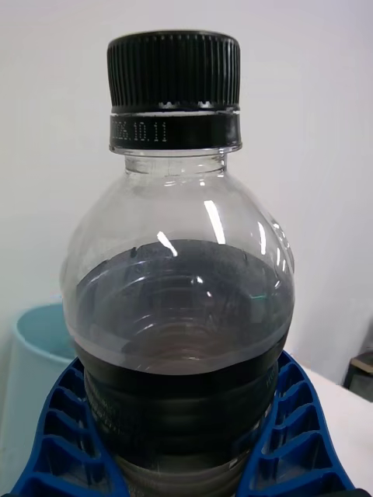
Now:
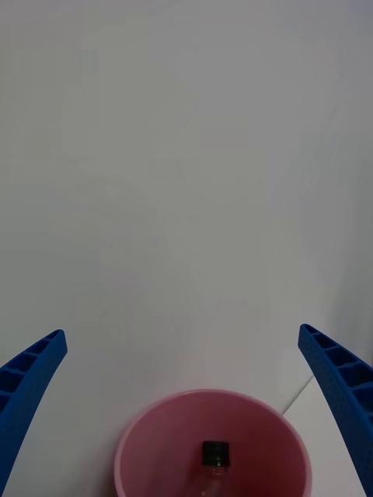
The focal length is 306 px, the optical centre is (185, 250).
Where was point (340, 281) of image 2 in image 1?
[317, 297]
